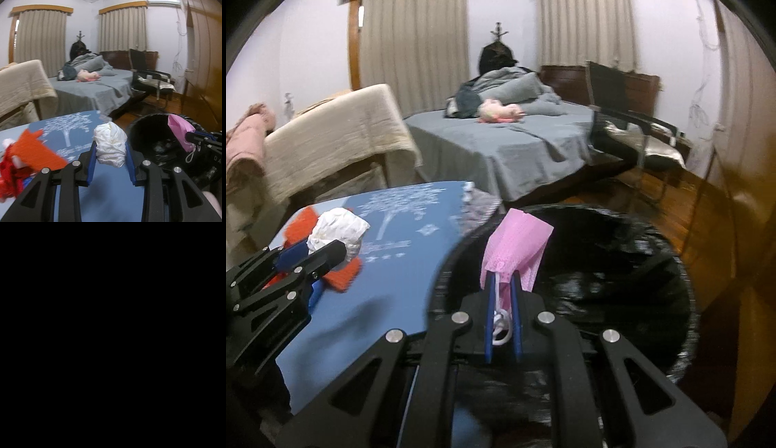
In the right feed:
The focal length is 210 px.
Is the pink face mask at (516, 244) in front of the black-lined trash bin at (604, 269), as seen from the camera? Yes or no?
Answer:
yes
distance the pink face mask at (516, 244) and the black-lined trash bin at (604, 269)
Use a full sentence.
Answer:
The actual distance between the pink face mask at (516, 244) and the black-lined trash bin at (604, 269) is close to 27 centimeters.
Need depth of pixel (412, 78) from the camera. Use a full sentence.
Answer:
Seen from the camera, pixel (412, 78) lies at a depth of 200 centimeters.
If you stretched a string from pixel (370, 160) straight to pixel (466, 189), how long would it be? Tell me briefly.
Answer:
Pixel (370, 160) and pixel (466, 189) sit about 233 centimeters from each other.
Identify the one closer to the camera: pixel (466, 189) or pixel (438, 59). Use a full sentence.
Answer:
In this photo, of pixel (466, 189) and pixel (438, 59), the one closer to the camera is pixel (466, 189).
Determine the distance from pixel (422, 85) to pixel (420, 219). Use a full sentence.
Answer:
The vector from pixel (422, 85) to pixel (420, 219) has a length of 266 centimeters.
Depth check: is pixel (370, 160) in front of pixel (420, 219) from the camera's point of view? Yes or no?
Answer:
no
